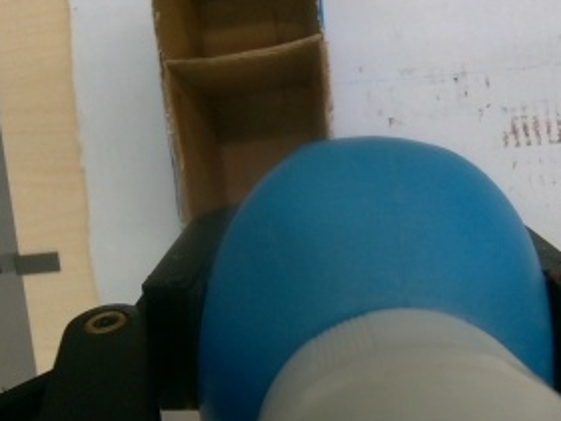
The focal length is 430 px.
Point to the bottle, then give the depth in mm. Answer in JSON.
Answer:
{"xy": [376, 260], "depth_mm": 67}

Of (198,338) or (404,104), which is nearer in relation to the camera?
(198,338)

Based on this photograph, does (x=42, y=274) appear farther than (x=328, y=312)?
Yes

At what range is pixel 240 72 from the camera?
30.7 cm

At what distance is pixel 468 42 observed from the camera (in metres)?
0.439

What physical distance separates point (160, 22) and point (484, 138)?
34.4 cm

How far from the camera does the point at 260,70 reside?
1.024 feet

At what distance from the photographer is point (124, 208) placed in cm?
45.0

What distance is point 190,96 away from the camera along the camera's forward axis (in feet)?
1.035

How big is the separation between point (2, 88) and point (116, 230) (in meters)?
0.180

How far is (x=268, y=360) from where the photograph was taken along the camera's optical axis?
0.217ft

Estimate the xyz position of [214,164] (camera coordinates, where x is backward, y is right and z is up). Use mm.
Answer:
(-384, -57, 40)

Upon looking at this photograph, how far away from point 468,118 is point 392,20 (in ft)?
0.424

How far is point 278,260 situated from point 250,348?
14 mm

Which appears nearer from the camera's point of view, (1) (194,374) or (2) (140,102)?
(1) (194,374)

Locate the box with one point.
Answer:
(248,90)

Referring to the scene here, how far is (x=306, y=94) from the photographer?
0.417m

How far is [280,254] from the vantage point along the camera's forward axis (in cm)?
7.1

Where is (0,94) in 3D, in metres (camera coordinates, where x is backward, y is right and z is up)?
(-0.450, -0.278, 0.116)
